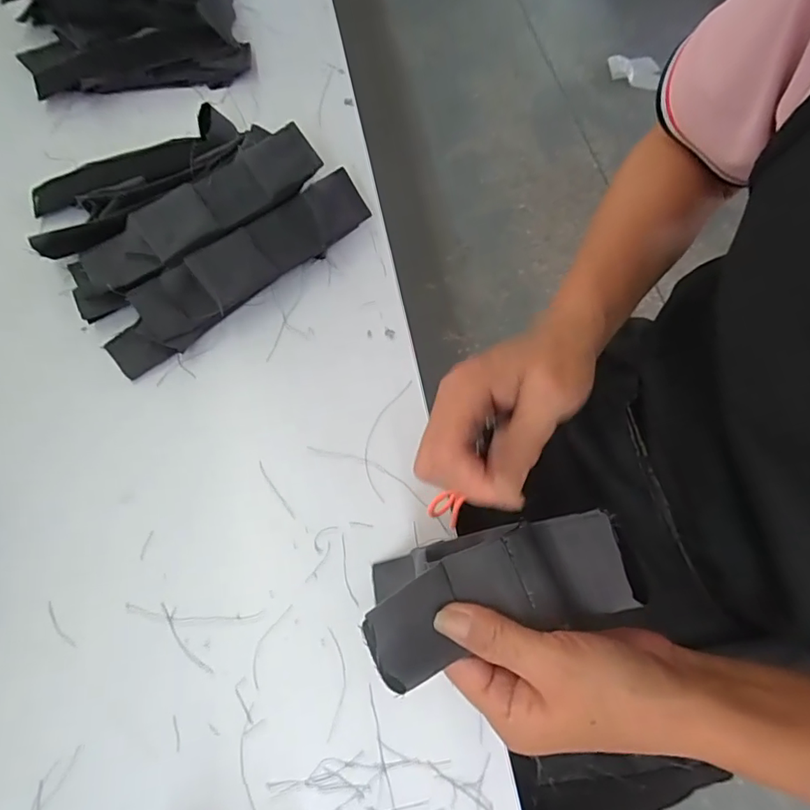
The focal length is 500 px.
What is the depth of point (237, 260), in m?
0.392
